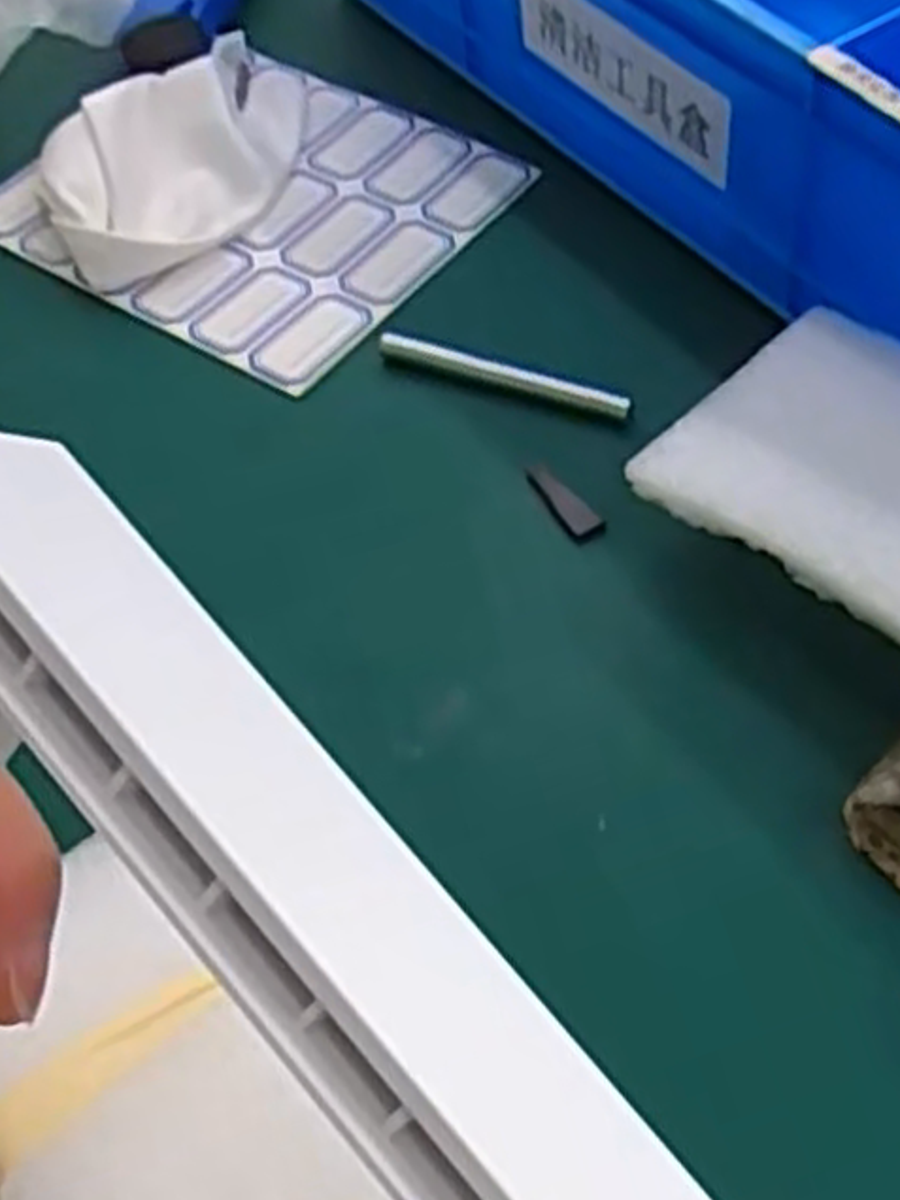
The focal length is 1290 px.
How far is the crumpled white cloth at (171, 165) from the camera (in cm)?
42.9
